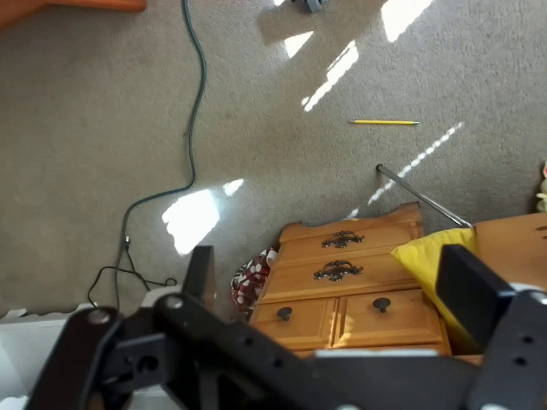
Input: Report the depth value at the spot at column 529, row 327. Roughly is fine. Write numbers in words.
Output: ten centimetres
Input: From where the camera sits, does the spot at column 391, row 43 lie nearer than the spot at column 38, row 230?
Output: yep
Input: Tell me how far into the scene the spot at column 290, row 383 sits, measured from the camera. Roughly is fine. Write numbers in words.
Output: eight centimetres
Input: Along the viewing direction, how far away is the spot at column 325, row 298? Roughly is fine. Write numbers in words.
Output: eighty-four centimetres
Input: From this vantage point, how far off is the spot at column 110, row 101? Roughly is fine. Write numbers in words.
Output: one hundred twenty-three centimetres
